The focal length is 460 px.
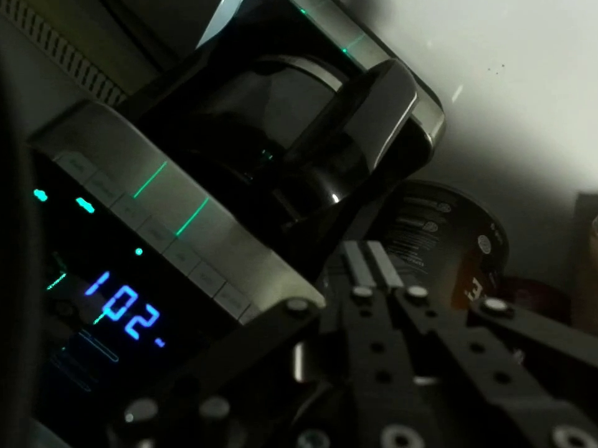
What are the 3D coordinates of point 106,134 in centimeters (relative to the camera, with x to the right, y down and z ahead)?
(-9.8, -4.6, 22.8)

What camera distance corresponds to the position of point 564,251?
428 mm

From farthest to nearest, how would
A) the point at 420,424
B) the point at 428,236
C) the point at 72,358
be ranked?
the point at 428,236
the point at 72,358
the point at 420,424

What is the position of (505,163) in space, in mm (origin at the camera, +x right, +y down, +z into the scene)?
(177, -52, 400)

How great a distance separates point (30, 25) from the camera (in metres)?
0.564

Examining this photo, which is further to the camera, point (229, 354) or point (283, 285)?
point (283, 285)

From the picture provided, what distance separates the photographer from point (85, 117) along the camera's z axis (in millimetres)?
229

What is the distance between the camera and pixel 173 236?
0.731ft

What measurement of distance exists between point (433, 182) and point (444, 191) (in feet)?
0.046

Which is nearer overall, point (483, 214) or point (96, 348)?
point (96, 348)

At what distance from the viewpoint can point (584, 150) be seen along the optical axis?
0.364 meters

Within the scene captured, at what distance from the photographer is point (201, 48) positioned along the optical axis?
374 millimetres

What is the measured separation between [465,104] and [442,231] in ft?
0.356

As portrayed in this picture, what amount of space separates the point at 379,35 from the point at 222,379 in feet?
1.155

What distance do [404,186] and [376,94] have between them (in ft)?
0.610

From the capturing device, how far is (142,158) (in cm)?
23.2

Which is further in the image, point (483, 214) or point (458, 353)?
point (483, 214)

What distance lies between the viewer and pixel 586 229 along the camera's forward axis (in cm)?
40.4

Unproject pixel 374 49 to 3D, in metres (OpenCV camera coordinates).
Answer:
(0.060, -0.140, 0.369)

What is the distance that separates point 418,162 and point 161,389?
33.4 cm

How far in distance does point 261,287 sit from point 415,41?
0.249 meters

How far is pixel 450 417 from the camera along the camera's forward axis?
0.088 m

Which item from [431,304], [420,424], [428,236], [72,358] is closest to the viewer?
[420,424]
